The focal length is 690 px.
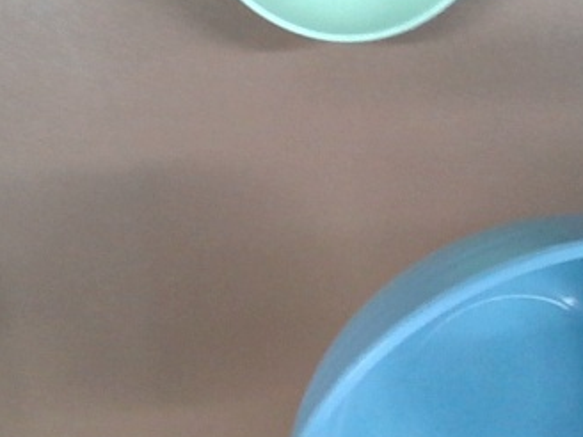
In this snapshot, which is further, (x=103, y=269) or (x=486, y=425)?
(x=103, y=269)

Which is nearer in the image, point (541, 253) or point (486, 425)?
point (541, 253)

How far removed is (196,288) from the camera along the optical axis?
0.384 metres

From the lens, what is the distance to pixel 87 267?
38.0 centimetres

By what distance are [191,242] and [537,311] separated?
0.753ft

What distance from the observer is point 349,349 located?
13.4 centimetres

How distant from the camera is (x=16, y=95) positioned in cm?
35.5

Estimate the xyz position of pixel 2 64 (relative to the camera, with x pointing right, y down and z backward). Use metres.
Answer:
(-0.141, -0.075, -0.351)

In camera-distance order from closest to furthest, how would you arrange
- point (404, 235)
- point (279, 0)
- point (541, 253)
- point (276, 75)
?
point (541, 253) < point (279, 0) < point (276, 75) < point (404, 235)

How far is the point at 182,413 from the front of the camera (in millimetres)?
405

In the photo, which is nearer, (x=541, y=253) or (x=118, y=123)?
(x=541, y=253)

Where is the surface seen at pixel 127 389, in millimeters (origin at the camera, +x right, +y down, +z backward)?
(-96, 100, -401)

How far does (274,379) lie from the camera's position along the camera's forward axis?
1.315 feet

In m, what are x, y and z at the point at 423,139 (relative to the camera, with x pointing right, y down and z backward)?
(0.070, -0.041, -0.364)

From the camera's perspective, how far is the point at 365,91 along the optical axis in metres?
0.358

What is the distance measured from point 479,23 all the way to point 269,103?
113mm

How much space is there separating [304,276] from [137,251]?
0.302 feet

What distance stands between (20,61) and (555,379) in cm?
29.1

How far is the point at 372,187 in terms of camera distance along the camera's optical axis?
0.371 m

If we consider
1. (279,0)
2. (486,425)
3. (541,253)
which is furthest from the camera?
(279,0)

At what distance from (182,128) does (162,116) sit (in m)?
0.011

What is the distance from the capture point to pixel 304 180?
0.369 metres

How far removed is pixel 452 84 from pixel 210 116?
12.5cm
